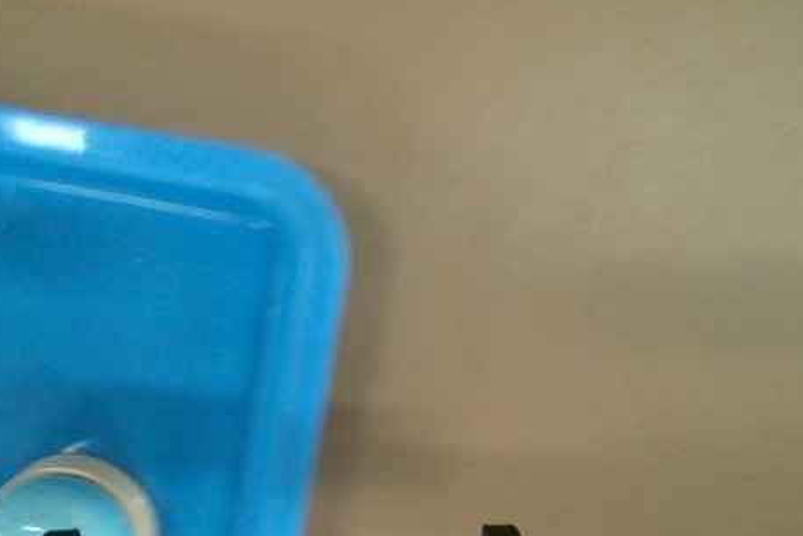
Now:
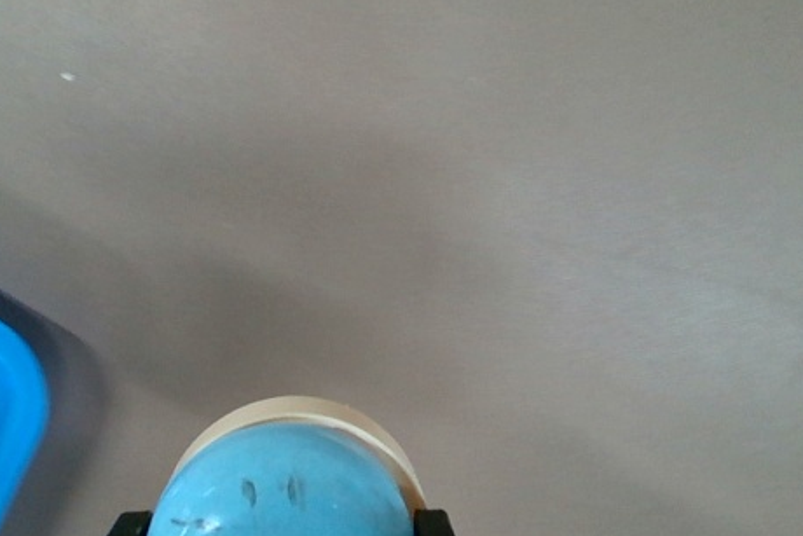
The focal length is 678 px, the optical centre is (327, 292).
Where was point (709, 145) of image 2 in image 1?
out of view
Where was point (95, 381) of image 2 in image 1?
[368, 219]
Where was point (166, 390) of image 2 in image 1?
[462, 196]
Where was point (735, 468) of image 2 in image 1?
out of view
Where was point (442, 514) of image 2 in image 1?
on the gripper
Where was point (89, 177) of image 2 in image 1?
out of view
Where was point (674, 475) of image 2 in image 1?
out of view
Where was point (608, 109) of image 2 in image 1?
out of view
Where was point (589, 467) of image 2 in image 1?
out of view
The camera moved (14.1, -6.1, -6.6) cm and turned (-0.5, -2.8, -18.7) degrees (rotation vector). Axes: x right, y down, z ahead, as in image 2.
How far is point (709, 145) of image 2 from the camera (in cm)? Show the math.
Match in image 1: out of view, so can't triangulate
Depth by eye: about 25.9 cm
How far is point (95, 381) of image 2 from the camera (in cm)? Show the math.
Match in image 1: (368, 219)
Lens distortion: small
Without the rotation = (368, 219) rotated by (0.5, 2.8, 18.7) degrees = (423, 235)
Disparity in x = 423 - 95 = 328 px
Pixels from centre = 423 - 327 = 96 px
Depth = (focal length * move right - pixels from centre * move ahead) / disparity = (678 * 14.1 - 96 * (-6.6)) / 328 = (9559.8 - (-633.6)) / 328 = 10193.4 / 328 = 31.1 cm
